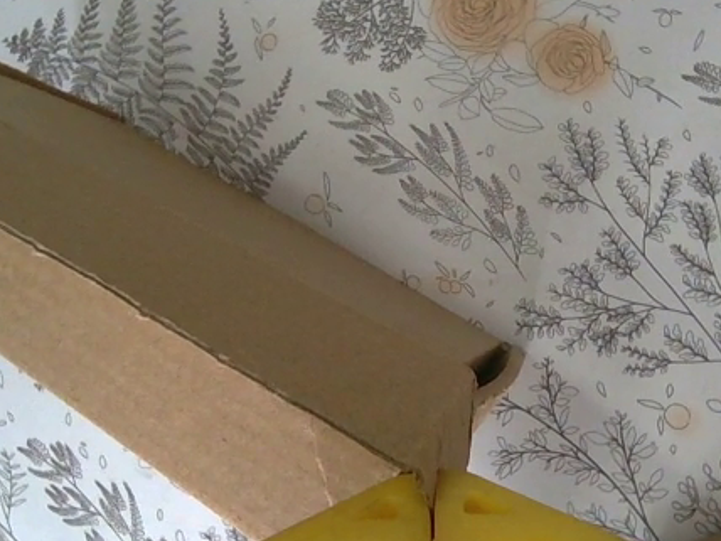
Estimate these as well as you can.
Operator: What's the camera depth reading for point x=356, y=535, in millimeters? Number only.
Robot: 74
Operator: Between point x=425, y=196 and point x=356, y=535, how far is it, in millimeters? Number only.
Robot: 195
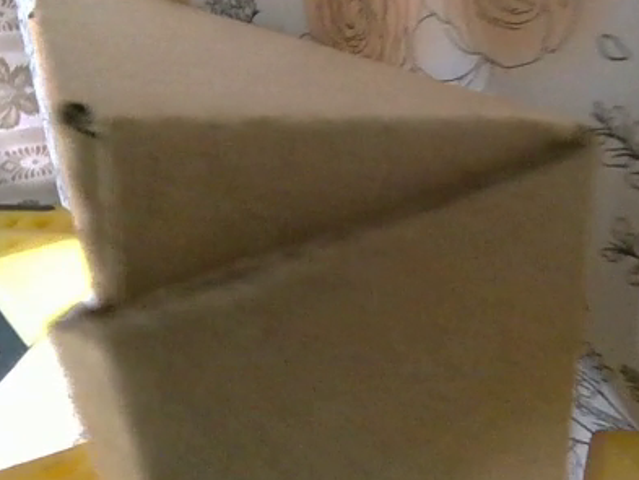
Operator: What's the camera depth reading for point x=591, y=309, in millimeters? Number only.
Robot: 93
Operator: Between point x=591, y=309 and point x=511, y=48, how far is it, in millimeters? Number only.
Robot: 41
